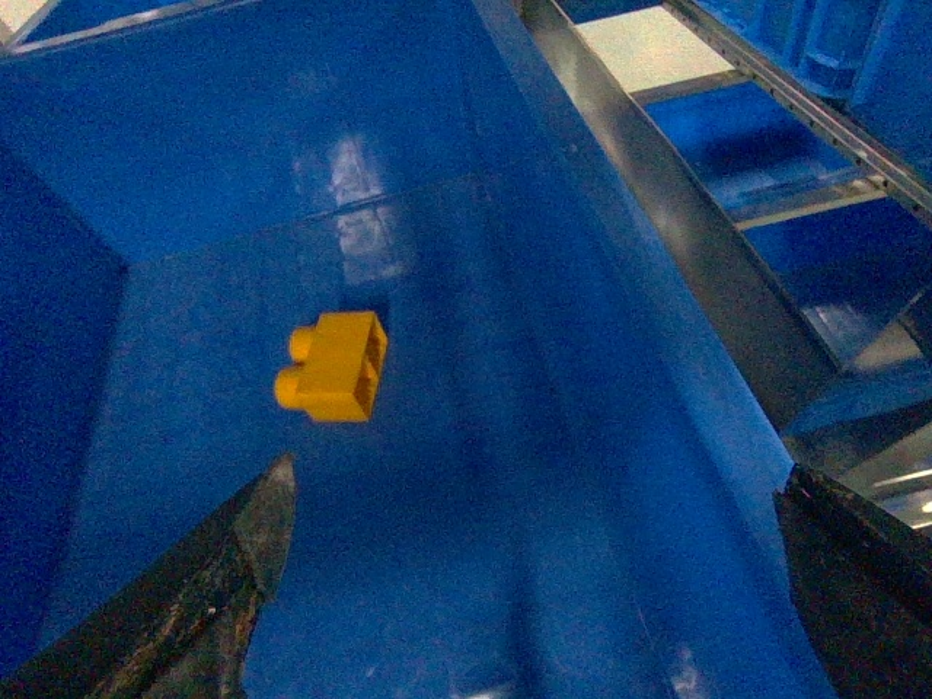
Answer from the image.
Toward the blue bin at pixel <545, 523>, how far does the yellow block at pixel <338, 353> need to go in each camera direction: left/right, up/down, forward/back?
12.0 centimeters to the right, 9.0 centimeters down, 5.1 centimeters back.
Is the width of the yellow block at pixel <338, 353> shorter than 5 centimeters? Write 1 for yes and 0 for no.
0
